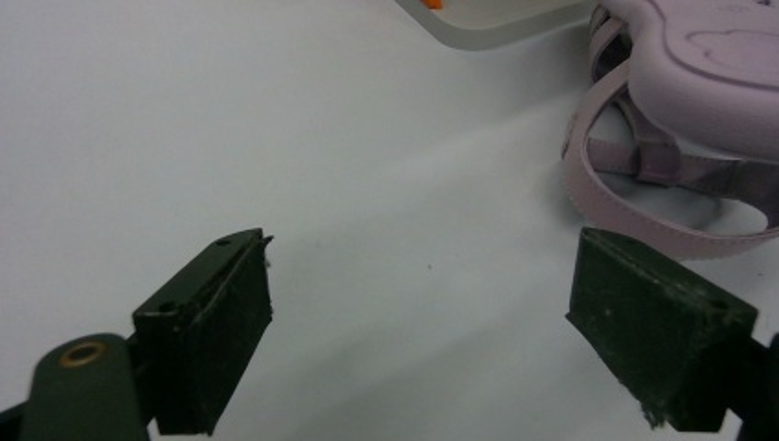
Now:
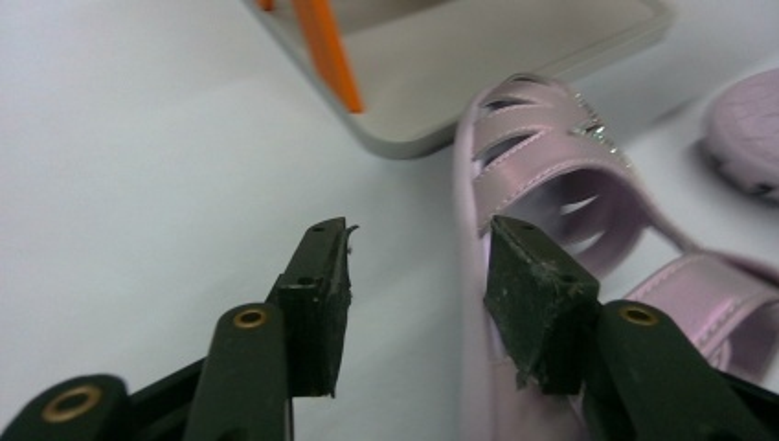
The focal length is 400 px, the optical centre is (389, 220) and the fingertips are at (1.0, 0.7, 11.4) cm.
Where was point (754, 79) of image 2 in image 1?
out of view
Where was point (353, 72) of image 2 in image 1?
out of view
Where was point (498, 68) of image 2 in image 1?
out of view
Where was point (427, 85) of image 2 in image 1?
out of view
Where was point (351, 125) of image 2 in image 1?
[430, 20]
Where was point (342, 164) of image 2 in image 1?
[418, 67]
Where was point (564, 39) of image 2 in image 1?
out of view
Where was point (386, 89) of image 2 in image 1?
out of view
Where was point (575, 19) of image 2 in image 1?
out of view
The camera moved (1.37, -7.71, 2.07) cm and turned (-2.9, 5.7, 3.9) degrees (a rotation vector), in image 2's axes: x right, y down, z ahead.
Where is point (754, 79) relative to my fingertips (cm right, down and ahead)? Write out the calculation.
In image 1: out of view, so can't triangulate
Depth by eye ≈ 19.1 cm
Right of the camera ≈ 17.6 cm
Down from the camera ≈ -6.8 cm
Offset = (right, down, depth) - fingertips = (17.6, -6.8, 19.1) - (1.0, 0.7, 11.4) = (16.6, -7.5, 7.7) cm
Would the fingertips close on that exact spot? no
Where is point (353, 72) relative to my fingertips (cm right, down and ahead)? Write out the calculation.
In image 1: out of view, so can't triangulate
Depth by eye ≈ 22.4 cm
Right of the camera = (x - centre x) · depth / focal length = (353 - 389) · 22.4 / 400 = -2.0 cm
Down from the camera = (y - centre y) · depth / focal length = (72 - 220) · 22.4 / 400 = -8.3 cm
Offset = (right, down, depth) - fingertips = (-2.0, -8.3, 22.4) - (1.0, 0.7, 11.4) = (-3.0, -9.0, 11.0) cm
Would the fingertips close on that exact spot? no
